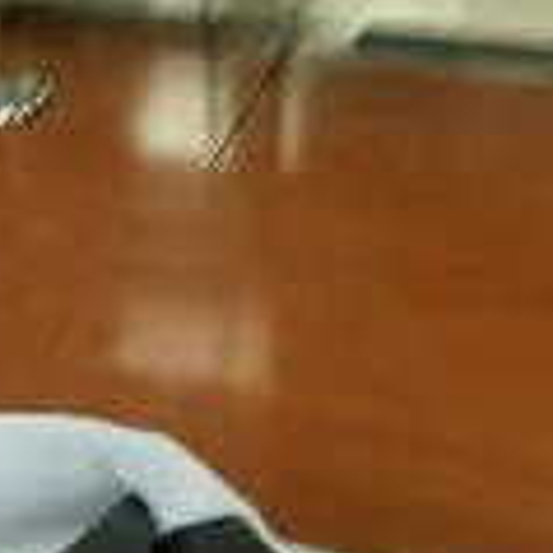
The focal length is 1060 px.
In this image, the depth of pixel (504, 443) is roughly 36.4 inches.
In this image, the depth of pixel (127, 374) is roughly 39.2 inches.
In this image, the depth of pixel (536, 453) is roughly 36.0 inches.
